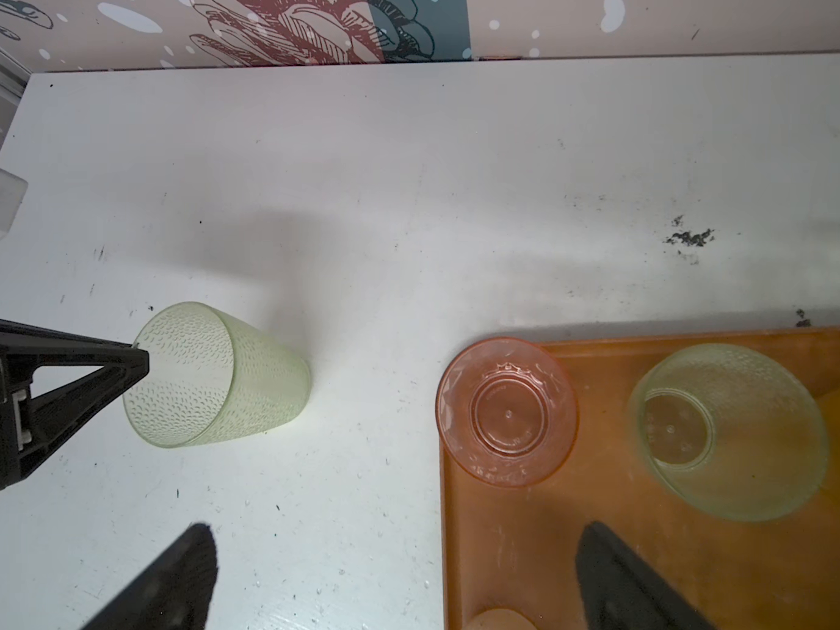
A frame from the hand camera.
Q1. Approach-axis distance from fingertips to the orange-brown tray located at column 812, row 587, please.
A1. 7.3 centimetres

Q2. Before grasping the orange-brown tray, should you move the gripper right?
A2. yes

Q3. As viewed from the wrist camera, by how much is the orange-brown tray above or below the gripper's line?
A3. 14.3 centimetres down

